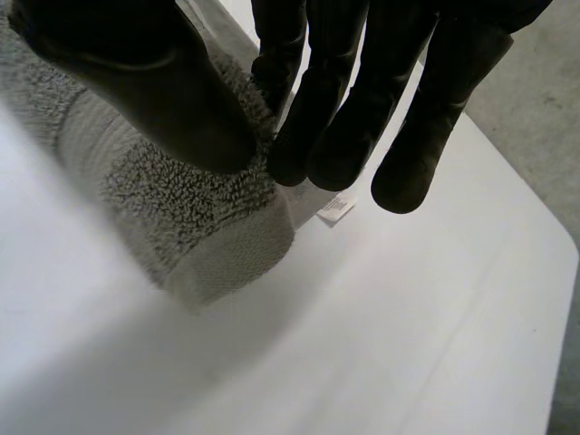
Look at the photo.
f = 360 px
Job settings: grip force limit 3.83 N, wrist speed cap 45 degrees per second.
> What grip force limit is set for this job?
3.83 N
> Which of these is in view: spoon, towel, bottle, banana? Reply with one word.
Towel
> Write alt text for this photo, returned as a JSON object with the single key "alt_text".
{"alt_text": "Black gripper fingers above a folded grey towel on a white tabletop"}
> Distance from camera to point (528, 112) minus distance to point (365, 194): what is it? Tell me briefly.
by 22.4 cm
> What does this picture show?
A black robotic hand reaches over a grey terry towel on a white table, with a plain grey floor beyond the table's edge.
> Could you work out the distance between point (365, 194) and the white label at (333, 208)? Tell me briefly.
Around 5.0 cm, point to point.
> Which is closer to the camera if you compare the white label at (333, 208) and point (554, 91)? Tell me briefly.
The white label at (333, 208), it seems.
